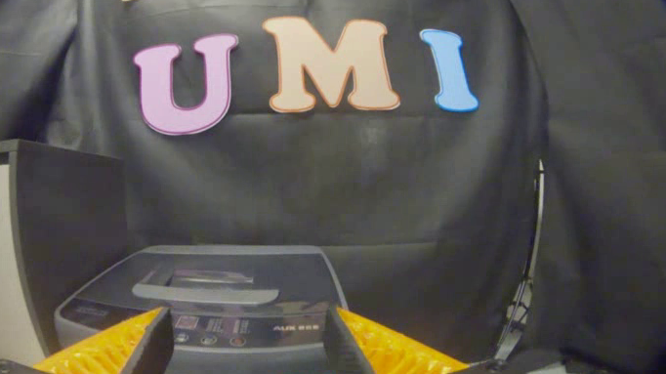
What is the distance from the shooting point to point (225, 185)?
74.3 centimetres

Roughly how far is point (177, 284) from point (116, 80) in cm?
70.1

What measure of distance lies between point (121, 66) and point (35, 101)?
0.28 meters

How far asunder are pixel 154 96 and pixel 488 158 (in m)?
0.92

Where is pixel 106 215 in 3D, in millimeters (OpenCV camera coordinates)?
(-389, 59, 455)

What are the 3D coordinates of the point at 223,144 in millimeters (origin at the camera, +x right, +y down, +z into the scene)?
(-261, -121, 732)

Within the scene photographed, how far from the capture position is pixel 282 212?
2.478 feet

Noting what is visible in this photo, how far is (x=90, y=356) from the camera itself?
72 millimetres

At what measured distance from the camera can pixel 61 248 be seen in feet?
1.01

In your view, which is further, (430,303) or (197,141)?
(430,303)

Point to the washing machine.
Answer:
(237, 370)

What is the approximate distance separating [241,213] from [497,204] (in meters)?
0.71

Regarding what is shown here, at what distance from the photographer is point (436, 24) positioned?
2.599 ft

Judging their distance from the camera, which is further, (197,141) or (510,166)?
(510,166)

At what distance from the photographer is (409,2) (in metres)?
0.78

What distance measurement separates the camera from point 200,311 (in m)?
0.34

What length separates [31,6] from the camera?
46.1cm
